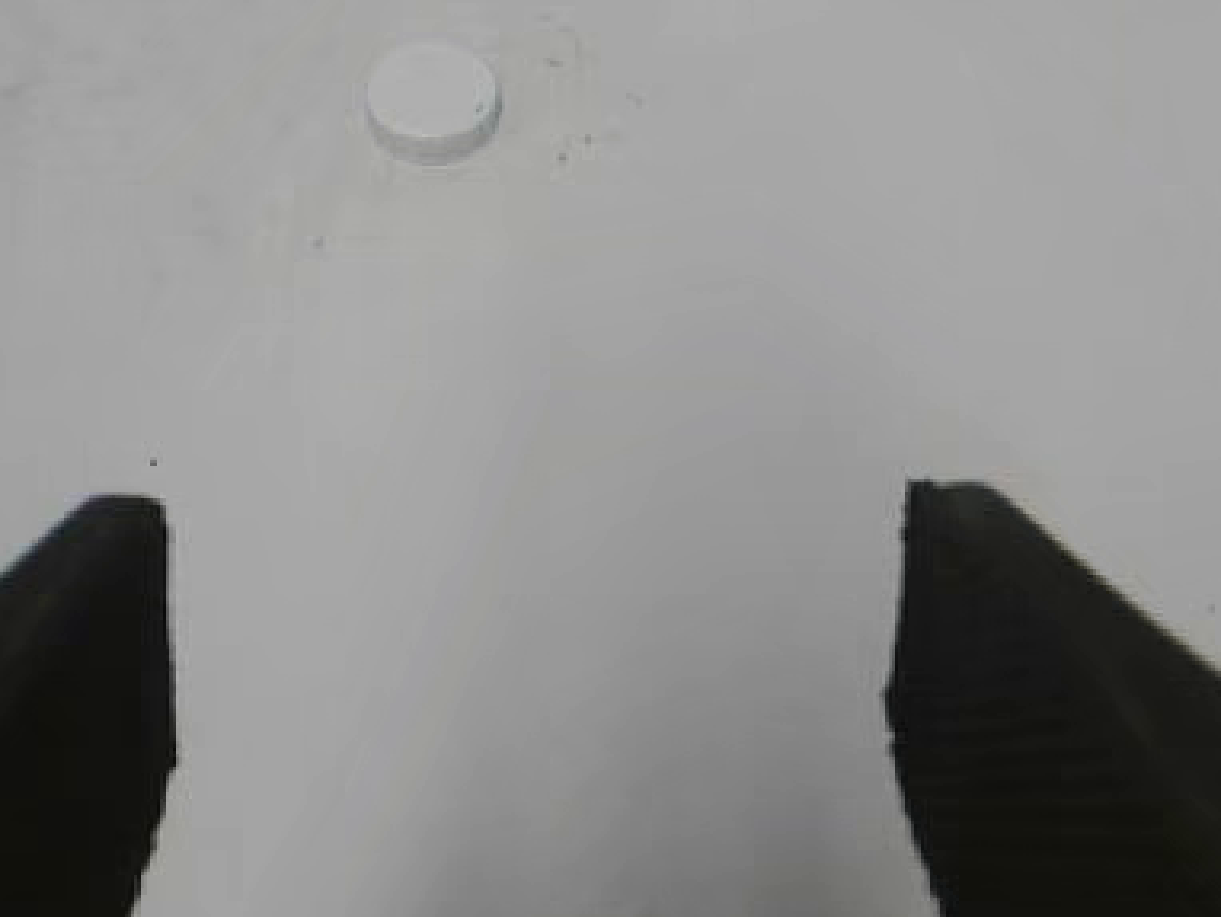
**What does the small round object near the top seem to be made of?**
It seems to be made of white plastic.

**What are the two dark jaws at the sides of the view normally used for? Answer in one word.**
Gripping

**The cap seen at 433,97 — how wide is it in reality in millimeters? A rough figure will do.**
39

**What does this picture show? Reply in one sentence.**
A small round white object, like a bottle cap, sits on a pale, slightly marked surface in front of two dark gripper fingers.

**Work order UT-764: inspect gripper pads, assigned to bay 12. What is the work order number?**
UT-764

